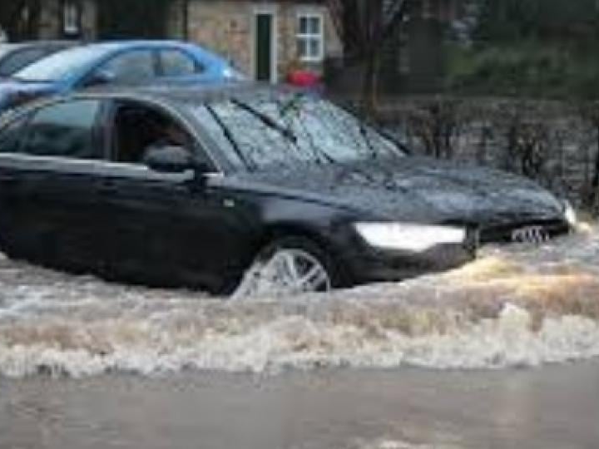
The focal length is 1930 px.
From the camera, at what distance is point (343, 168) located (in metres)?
11.7

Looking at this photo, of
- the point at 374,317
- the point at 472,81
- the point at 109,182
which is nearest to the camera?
the point at 374,317

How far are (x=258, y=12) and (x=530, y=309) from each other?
140ft

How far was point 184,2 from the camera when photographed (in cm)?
4970

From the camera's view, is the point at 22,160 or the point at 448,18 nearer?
the point at 22,160

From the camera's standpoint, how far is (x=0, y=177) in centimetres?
1288

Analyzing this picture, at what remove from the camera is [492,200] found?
37.5 ft

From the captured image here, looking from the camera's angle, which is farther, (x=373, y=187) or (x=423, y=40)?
(x=423, y=40)

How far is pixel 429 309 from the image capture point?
379 inches

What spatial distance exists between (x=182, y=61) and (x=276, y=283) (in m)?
12.8

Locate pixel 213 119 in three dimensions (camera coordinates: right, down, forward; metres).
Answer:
(-0.53, -0.65, 11.90)

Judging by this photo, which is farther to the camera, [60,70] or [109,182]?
[60,70]

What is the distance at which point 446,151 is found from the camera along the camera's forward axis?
52.1ft

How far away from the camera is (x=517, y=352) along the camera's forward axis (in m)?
9.40

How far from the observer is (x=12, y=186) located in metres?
12.8

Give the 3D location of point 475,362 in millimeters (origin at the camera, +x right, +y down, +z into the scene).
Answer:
(848, 664, 9278)

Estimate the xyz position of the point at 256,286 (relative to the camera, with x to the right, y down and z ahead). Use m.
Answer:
(-0.25, 0.36, 11.06)

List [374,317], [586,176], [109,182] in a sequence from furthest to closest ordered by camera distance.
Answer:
[586,176] → [109,182] → [374,317]

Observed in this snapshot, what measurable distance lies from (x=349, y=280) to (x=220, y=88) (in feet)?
7.62

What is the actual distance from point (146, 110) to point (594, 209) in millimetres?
4537

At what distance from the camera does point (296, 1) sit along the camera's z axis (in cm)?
5275

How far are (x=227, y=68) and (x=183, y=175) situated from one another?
11922 millimetres

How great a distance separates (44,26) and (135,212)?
39.3 meters
